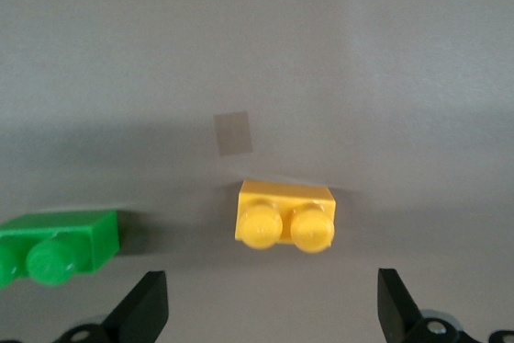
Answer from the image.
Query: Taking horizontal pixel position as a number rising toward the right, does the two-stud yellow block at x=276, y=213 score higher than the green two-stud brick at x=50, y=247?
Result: yes
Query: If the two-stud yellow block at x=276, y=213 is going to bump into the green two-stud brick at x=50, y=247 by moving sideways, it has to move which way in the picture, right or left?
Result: left
